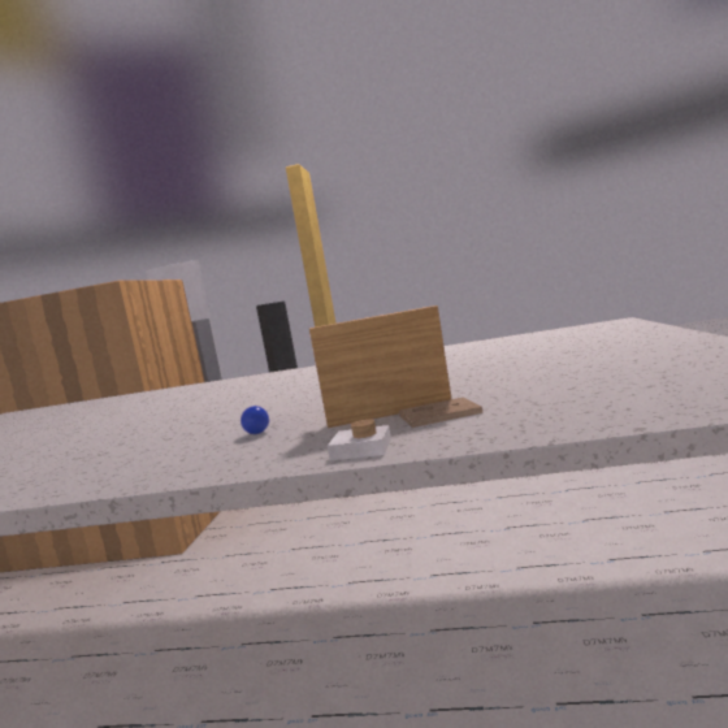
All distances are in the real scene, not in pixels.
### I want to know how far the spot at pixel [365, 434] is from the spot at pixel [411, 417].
10.8 centimeters

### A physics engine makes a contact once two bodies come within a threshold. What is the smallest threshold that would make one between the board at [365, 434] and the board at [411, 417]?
4.5 centimeters

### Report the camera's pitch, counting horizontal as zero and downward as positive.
8°

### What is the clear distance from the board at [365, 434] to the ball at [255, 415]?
16.4 centimeters

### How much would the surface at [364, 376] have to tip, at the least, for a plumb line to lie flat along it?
0°

